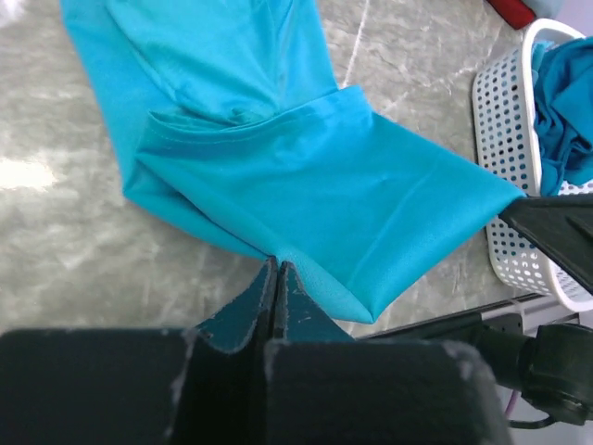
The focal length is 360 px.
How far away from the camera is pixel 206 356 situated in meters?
0.04

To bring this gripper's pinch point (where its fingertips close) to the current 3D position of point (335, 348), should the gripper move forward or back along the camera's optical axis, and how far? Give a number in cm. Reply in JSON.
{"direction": "back", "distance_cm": 11.6}

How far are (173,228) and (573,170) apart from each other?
42.8cm

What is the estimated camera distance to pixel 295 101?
0.32 metres

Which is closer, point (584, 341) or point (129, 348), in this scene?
point (129, 348)

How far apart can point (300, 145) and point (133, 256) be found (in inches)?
6.01

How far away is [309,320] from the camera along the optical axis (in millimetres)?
85

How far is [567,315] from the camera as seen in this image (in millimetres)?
582

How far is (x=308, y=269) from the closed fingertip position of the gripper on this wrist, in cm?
3.6

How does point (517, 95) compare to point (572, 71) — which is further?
point (517, 95)

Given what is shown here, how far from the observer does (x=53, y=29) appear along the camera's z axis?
242 millimetres

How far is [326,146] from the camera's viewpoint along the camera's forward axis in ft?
0.99

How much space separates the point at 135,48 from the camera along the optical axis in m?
0.26

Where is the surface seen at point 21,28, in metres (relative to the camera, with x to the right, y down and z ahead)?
(-0.177, -0.127, 0.233)

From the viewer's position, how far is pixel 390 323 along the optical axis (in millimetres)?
384

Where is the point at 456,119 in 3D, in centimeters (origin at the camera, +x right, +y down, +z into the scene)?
(20.9, -13.7, 46.8)

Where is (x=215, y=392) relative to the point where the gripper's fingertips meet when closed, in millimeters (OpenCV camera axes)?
(-5, 5, -100)

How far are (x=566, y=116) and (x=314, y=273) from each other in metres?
0.36

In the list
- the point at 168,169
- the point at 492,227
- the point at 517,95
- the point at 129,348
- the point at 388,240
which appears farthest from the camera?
the point at 492,227

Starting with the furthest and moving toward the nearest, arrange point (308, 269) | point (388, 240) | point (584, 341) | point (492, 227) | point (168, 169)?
point (492, 227)
point (584, 341)
point (168, 169)
point (388, 240)
point (308, 269)

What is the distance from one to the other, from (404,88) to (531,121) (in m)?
0.14

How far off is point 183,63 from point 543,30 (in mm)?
424

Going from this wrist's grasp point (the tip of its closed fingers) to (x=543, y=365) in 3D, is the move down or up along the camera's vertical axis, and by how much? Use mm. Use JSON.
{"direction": "down", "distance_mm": 121}

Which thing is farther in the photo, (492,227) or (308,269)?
(492,227)

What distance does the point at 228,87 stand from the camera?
11.52 inches

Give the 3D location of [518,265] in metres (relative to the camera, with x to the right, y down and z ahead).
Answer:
(0.275, 0.050, 0.442)

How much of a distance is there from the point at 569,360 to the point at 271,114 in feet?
1.17
